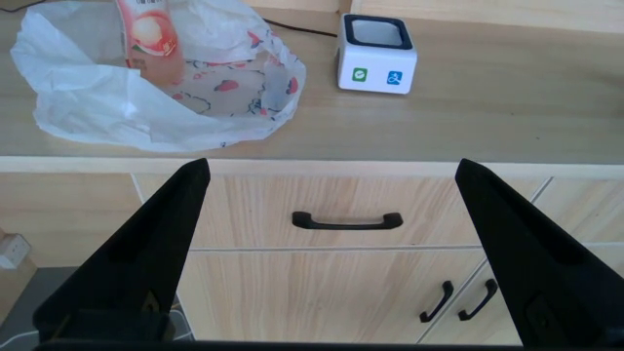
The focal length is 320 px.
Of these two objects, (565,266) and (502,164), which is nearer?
(565,266)

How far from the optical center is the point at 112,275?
74 millimetres

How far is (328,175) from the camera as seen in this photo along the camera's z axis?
332 mm

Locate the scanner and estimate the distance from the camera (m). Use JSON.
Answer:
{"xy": [377, 53], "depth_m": 0.394}

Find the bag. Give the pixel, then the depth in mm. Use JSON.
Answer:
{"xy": [145, 98], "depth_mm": 235}

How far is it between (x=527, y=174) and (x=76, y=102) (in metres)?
0.428

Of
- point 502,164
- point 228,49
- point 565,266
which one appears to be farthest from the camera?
point 228,49

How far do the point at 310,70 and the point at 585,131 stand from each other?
0.367 m

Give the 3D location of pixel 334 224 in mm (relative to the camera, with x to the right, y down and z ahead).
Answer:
(24, 45, 365)

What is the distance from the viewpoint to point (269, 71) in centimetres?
42.1

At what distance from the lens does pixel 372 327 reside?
0.607 m

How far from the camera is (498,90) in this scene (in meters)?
0.468

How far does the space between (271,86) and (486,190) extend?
12.76 inches

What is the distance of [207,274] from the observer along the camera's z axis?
17.58 inches

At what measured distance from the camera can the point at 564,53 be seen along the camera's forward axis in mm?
609

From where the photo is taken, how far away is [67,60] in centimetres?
23.7

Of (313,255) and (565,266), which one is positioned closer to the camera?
(565,266)

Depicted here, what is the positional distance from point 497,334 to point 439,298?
0.251m

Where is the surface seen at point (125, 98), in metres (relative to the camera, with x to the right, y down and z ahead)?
(-0.140, -0.064, 0.236)
